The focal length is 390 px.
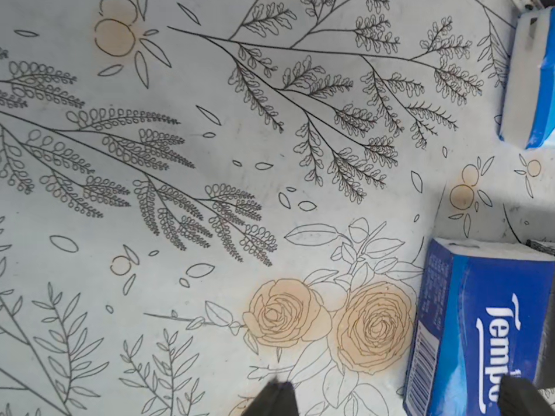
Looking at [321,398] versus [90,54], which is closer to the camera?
[90,54]

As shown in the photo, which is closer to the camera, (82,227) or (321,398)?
(82,227)

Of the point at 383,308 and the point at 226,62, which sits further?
the point at 383,308

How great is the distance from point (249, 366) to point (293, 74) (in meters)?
0.104

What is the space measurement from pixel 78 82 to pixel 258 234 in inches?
2.77

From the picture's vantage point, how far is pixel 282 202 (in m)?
0.153

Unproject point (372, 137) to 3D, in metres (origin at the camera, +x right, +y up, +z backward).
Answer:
(0.038, 0.026, -0.152)

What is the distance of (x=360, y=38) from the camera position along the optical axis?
14.3 centimetres

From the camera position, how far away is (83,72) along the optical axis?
5.39 inches

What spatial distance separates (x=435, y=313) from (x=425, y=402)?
3.4cm

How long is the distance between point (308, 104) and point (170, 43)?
4.7 cm

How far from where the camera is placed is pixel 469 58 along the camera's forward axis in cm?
15.0

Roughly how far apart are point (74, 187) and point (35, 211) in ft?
0.039

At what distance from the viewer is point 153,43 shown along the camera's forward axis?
0.449ft

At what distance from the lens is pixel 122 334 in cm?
15.5

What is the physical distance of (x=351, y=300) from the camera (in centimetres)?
16.5

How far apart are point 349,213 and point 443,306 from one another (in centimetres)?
5.0

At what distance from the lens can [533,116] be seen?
13.4 centimetres

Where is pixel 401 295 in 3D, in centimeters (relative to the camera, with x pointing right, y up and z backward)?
(5.4, -3.6, -16.8)

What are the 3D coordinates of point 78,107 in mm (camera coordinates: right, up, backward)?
(-57, 29, -139)

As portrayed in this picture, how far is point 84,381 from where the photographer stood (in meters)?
0.157
